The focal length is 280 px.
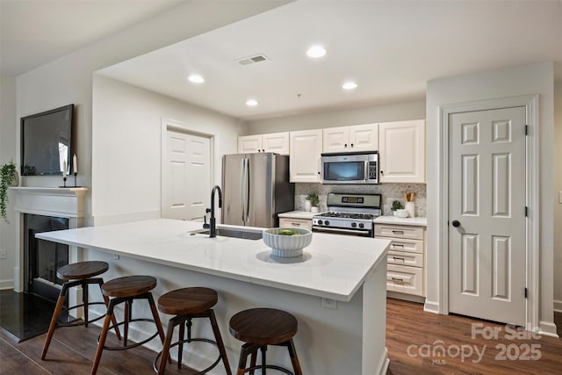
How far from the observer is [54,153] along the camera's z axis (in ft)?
9.96

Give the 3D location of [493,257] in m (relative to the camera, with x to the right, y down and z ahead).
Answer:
(2.00, 0.66, 2.64)

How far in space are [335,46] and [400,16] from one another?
20.5 inches

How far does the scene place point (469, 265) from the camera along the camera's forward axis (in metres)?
2.75

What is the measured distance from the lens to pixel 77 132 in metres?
2.84

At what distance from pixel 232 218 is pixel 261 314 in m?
2.72

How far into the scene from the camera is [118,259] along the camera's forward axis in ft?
7.68

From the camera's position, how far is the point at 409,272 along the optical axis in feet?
10.2

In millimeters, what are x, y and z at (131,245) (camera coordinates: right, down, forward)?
(-998, 386, 1874)

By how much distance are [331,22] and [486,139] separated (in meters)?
1.90

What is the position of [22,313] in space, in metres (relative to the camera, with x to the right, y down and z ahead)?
(-2.57, 1.26, 2.80)

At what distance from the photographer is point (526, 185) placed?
98.9 inches

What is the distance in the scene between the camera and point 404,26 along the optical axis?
1919 mm

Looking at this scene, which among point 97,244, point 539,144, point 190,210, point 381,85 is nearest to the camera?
point 97,244

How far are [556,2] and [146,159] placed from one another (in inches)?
142

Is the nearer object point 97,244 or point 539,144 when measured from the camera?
point 97,244

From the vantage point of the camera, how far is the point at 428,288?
293 centimetres

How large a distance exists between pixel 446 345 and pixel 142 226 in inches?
111

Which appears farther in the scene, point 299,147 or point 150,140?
point 299,147

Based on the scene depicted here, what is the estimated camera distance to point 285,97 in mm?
3574

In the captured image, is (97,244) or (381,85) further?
(381,85)

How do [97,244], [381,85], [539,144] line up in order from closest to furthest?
[97,244]
[539,144]
[381,85]

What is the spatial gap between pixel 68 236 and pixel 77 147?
1161 millimetres
